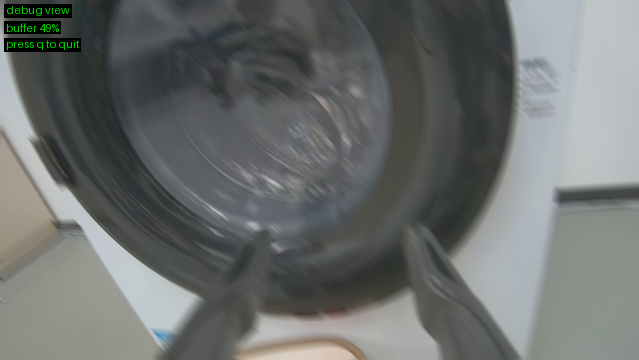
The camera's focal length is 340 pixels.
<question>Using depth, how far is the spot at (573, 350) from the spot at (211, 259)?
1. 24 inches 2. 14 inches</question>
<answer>1</answer>
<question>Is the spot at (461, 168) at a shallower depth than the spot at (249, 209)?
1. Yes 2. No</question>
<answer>1</answer>
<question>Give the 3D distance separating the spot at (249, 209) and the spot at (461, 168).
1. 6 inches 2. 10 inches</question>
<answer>2</answer>
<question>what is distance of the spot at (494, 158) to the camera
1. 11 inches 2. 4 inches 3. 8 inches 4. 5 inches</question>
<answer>1</answer>
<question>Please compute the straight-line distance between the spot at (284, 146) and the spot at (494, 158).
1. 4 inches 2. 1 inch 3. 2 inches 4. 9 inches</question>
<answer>4</answer>
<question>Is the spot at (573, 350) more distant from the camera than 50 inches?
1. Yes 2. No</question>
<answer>2</answer>
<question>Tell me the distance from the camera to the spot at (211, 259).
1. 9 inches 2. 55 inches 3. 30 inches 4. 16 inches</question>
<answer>4</answer>
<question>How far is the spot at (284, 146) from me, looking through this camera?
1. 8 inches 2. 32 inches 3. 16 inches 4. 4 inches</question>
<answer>3</answer>
